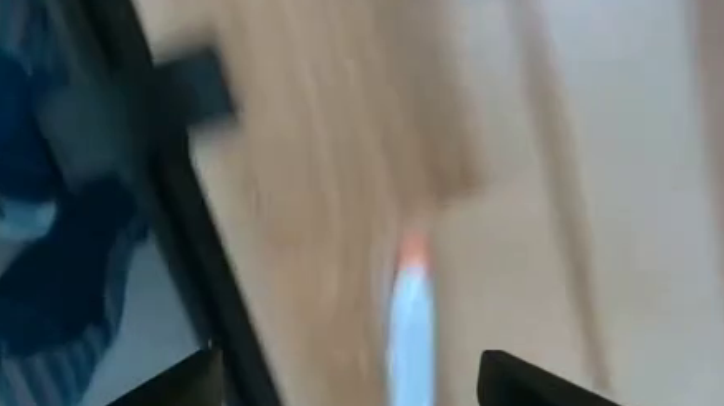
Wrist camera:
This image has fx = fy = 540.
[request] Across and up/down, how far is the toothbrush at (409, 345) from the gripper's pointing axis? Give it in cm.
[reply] Right: 2.4 cm, then down: 2.5 cm
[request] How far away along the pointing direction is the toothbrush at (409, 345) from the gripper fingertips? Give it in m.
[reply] 0.059 m
